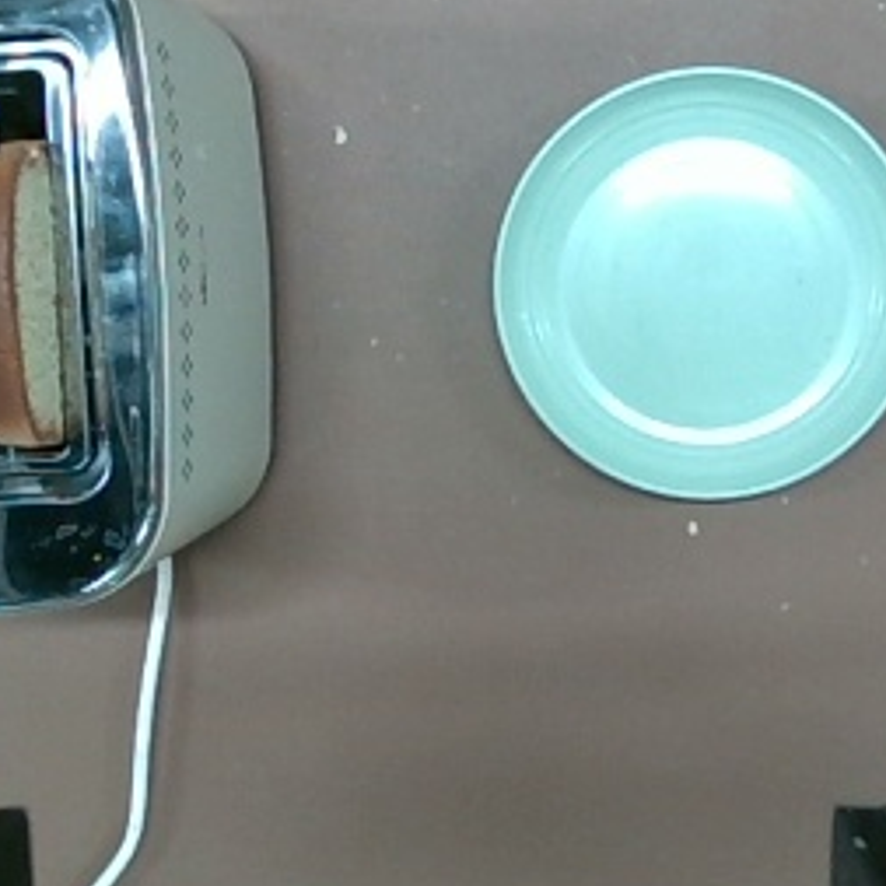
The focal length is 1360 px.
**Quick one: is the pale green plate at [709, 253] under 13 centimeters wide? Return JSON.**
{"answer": false}

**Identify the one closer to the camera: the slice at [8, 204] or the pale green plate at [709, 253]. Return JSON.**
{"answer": "slice"}

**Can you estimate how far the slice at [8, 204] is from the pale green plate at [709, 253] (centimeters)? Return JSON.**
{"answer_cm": 32.1}

